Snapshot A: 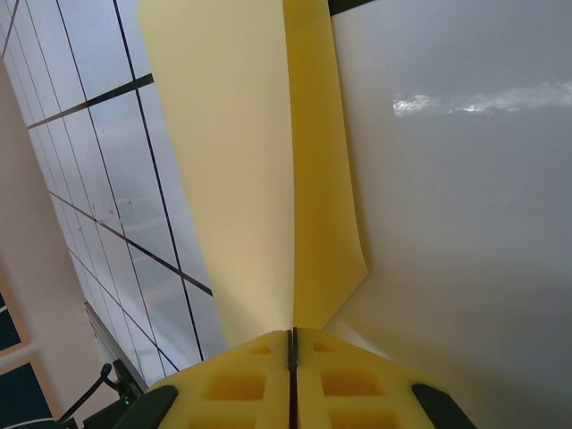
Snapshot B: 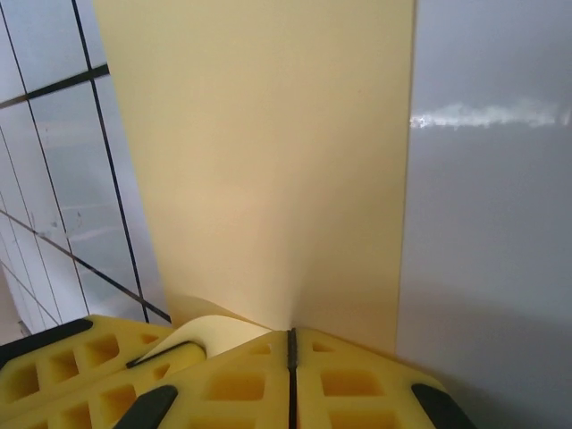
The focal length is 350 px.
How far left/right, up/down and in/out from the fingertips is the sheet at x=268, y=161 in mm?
left: 6, then up: 47, then forward: 12
